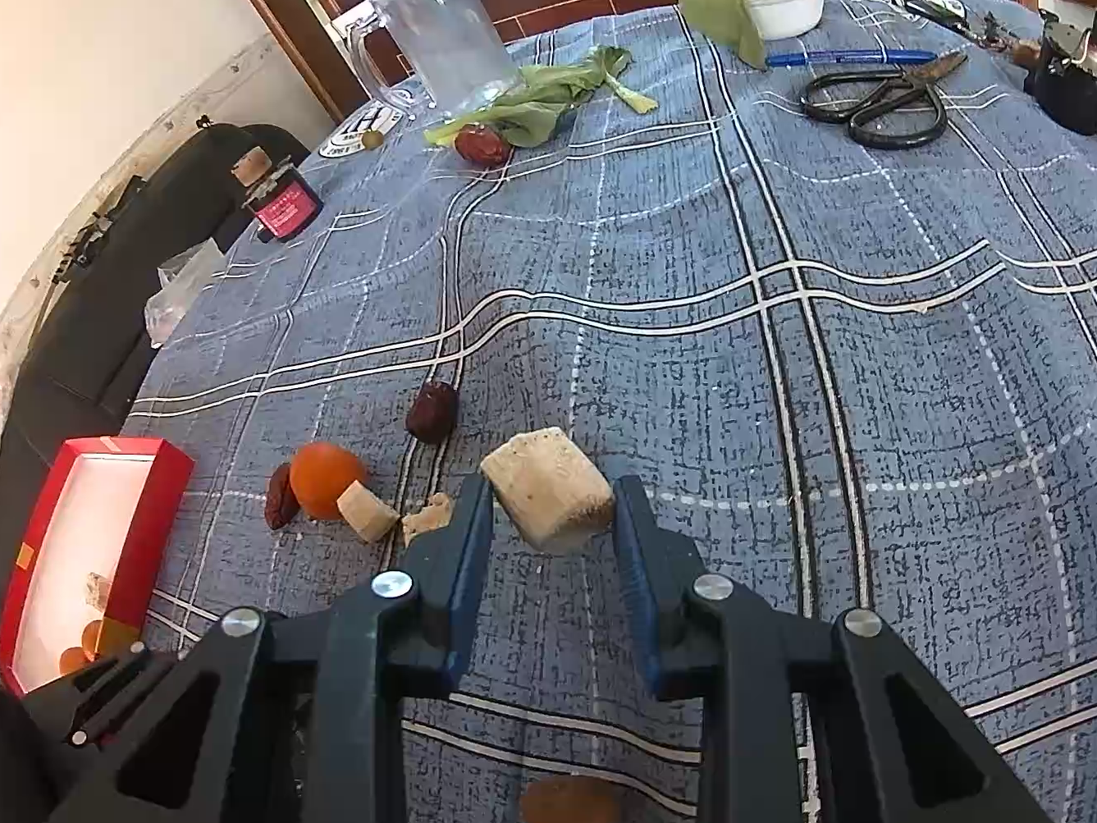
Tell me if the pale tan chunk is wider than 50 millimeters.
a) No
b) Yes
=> a) No
